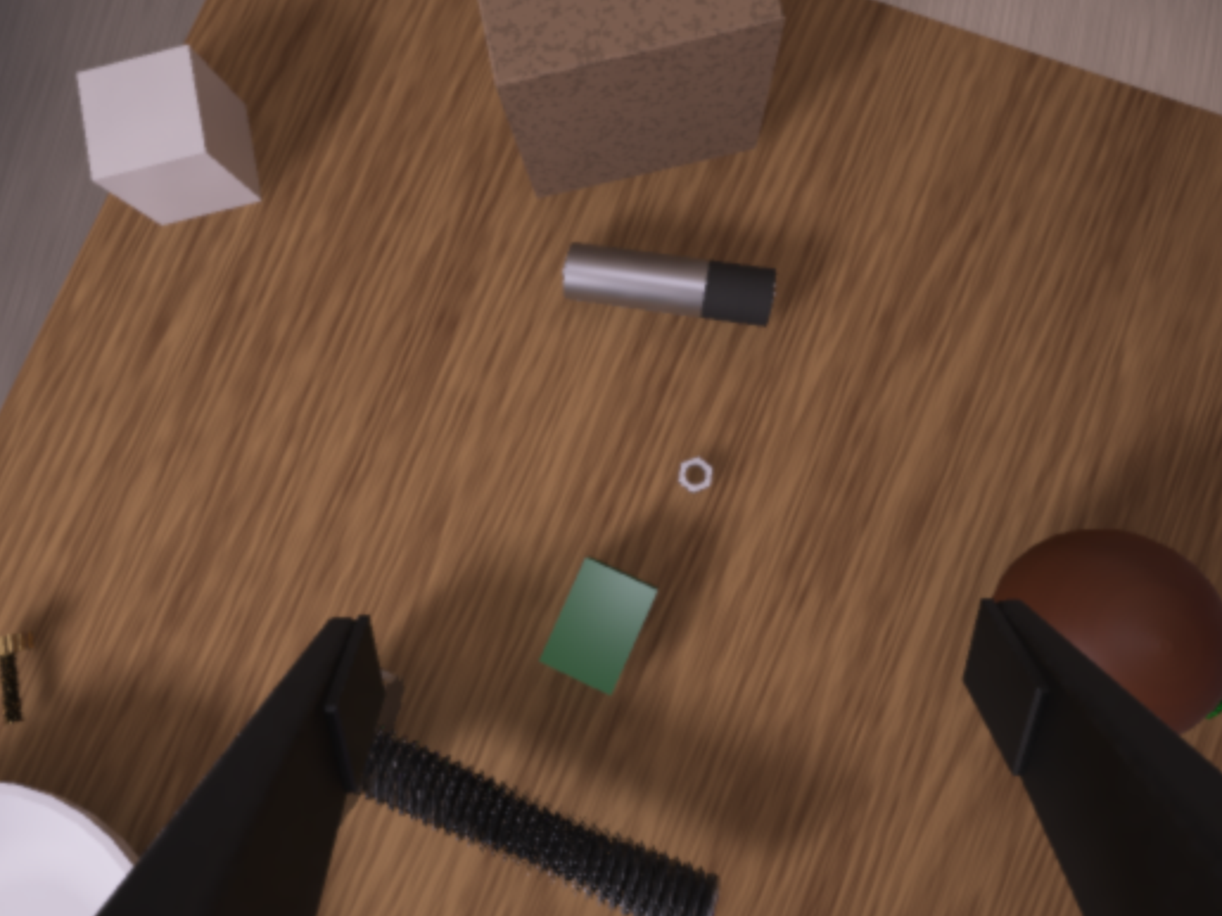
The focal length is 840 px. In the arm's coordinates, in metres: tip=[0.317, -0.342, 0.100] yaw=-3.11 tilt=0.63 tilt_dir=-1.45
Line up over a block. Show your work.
Block: pixel (599, 625)
Spot straight below the gripper: (669, 598)
Error right in the image ~ -0.021 m
Error up in the image ~ -0.005 m
Image right, in the arm's axes = (cos(yaw), sin(yaw)) = (cos(-3.11), sin(-3.11)) = (-1.000, -0.032)
Image up, in the arm's axes = (-sin(yaw), cos(yaw)) = (0.032, -1.000)
Move = error right * image right + error up * image up = -0.021 * (-1.000, -0.032) + (-0.005) * (0.032, -1.000) = (0.021, 0.006) m
New position = tip + move = (0.317, -0.342) + (0.021, 0.006) = (0.338, -0.336) m
Distance to move = sqrt(0.021**2 + 0.006**2) = 0.022 m
Already lined up (within 0.02 m)? 0.022 >= 0.02, so no
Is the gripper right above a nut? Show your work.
Nut: pixel (703, 466)
Spot straight below the gripper: (669, 598)
Error right in the image ~ 0.012 m
Error up in the image ~ 0.041 m
Image right, in the arm's axes = (cos(yaw), sin(yaw)) = (cos(-3.11), sin(-3.11)) = (-1.000, -0.032)
Image up, in the arm's axes = (-sin(yaw), cos(yaw)) = (0.032, -1.000)
Move = error right * image right + error up * image up = 0.012 * (-1.000, -0.032) + 0.041 * (0.032, -1.000) = (-0.011, -0.041) m
New position = tip + move = (0.317, -0.342) + (-0.011, -0.041) = (0.306, -0.383) m
Distance to move = sqrt((-0.011)**2 + (-0.041)**2) = 0.042 m
Lined up (within 0.02 m)? 0.042 >= 0.02, so no
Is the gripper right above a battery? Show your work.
Battery: pixel (670, 283)
Spot straight below the gripper: (669, 598)
Error right in the image ~ 0.004 m
Error up in the image ~ 0.096 m
Image right, in the arm's axes = (cos(yaw), sin(yaw)) = (cos(-3.11), sin(-3.11)) = (-1.000, -0.032)
Image up, in the arm's axes = (-sin(yaw), cos(yaw)) = (0.032, -1.000)
Move = error right * image right + error up * image up = 0.004 * (-1.000, -0.032) + 0.096 * (0.032, -1.000) = (-0.001, -0.096) m
New position = tip + move = (0.317, -0.342) + (-0.001, -0.096) = (0.316, -0.438) m
Distance to move = sqrt((-0.001)**2 + (-0.096)**2) = 0.096 m
Lined up (within 0.02 m)? 0.096 >= 0.02, so no
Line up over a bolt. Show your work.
Bolt: pixel (532, 831)
Spot straight below the gripper: (669, 598)
Error right in the image ~ -0.040 m
Error up in the image ~ -0.060 m
Image right, in the arm's axes = (cos(yaw), sin(yaw)) = (cos(-3.11), sin(-3.11)) = (-1.000, -0.032)
Image up, in the arm's axes = (-sin(yaw), cos(yaw)) = (0.032, -1.000)
Move = error right * image right + error up * image up = -0.040 * (-1.000, -0.032) + (-0.060) * (0.032, -1.000) = (0.038, 0.061) m
New position = tip + move = (0.317, -0.342) + (0.038, 0.061) = (0.355, -0.281) m
Distance to move = sqrt(0.038**2 + 0.061**2) = 0.072 m
Already lined up (within 0.02 m)? 0.072 >= 0.02, so no
